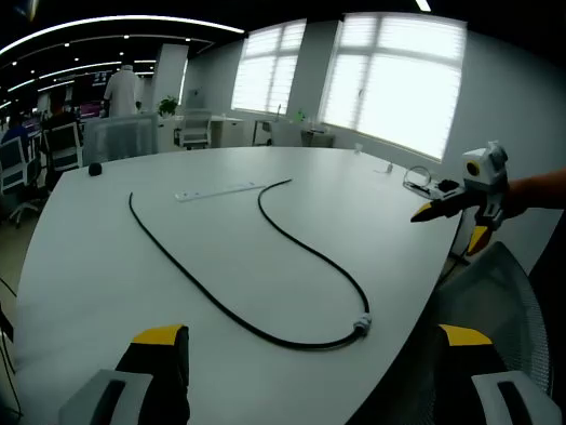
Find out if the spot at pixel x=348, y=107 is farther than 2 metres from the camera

yep

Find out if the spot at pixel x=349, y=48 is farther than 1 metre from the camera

yep

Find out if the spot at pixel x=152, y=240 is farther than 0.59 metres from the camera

nope

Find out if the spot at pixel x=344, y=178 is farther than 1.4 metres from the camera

nope

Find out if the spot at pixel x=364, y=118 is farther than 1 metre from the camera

yep

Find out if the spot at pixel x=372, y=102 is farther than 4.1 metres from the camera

nope

